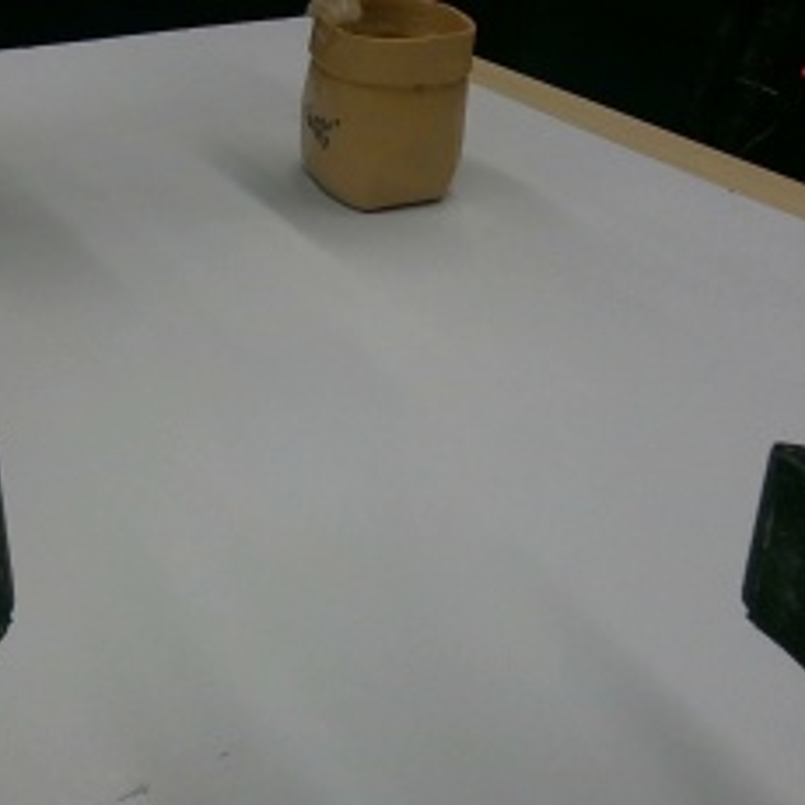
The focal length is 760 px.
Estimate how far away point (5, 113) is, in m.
0.446
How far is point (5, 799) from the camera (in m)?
0.150
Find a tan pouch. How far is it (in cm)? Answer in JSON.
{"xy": [390, 61], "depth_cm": 31.0}
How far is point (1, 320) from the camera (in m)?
0.281
